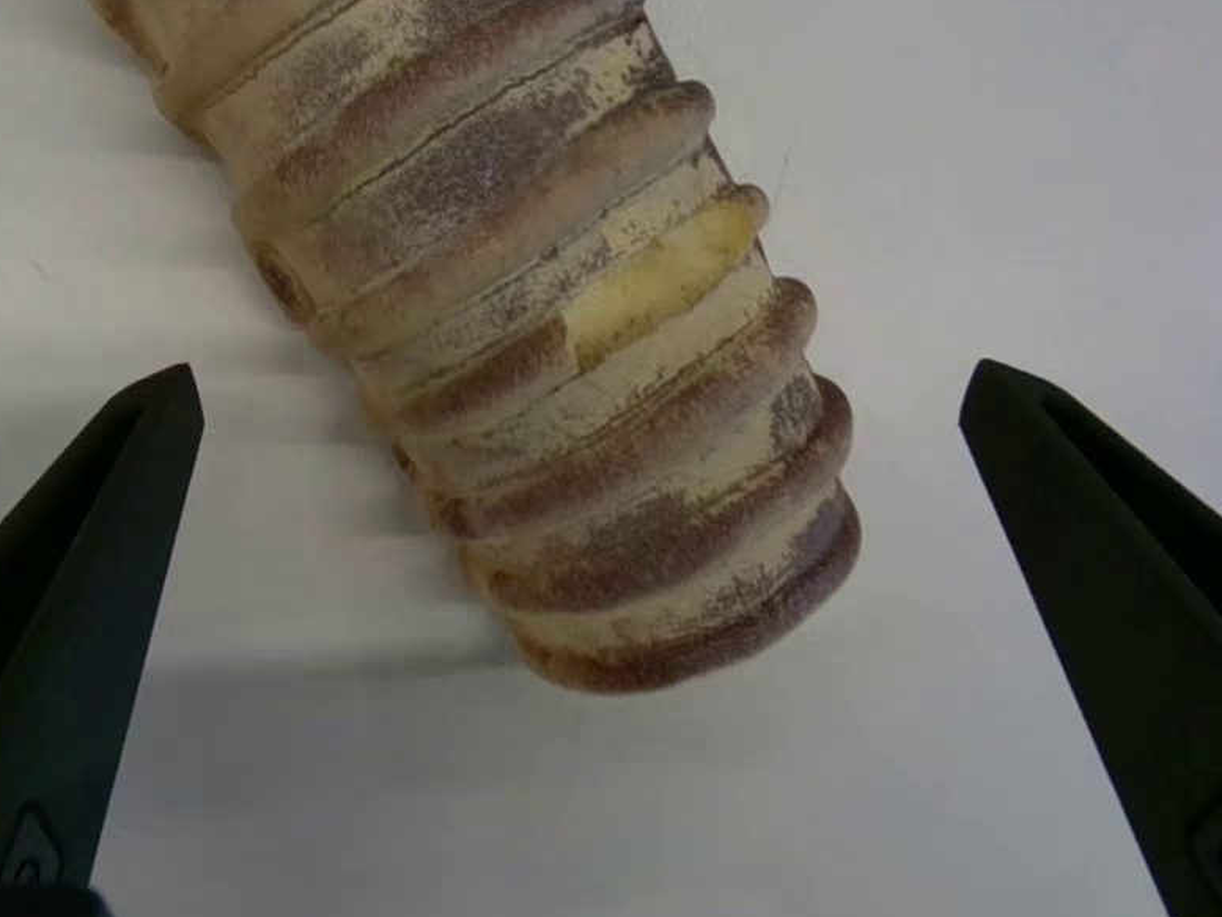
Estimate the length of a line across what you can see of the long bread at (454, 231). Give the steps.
Real size ≈ 6.2 cm
Endpoints: (300, 328), (694, 81)
Size in pixels = √((694 - 300)² + (328 - 81)²) = 465 px
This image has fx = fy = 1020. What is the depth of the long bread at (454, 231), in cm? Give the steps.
Depth = focal length × real size / size in pixels = 1020 × 6.2 / 465 = 13.6 cm
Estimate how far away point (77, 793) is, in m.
0.082
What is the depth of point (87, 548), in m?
0.088
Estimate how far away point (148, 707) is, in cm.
15.2
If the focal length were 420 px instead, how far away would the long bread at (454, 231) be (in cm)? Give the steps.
Depth = focal length × real size / size in pixels = 420 × 6.2 / 465 = 5.6 cm
